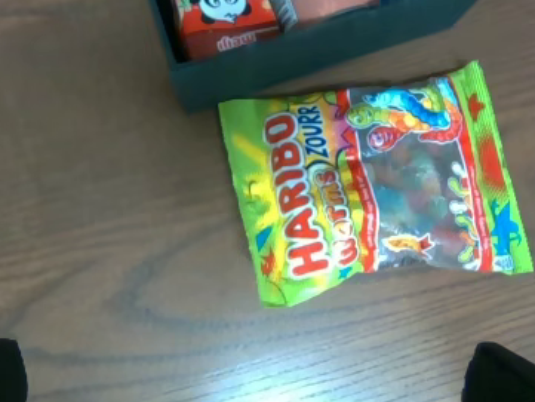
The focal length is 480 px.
The distance between the lens and the red snack packet at (x=226, y=17) is 29.7 centimeters.
The alignment correction needed for the red snack packet at (x=226, y=17) in the gripper frame is 1.0 centimeters to the left and 4.1 centimeters up.
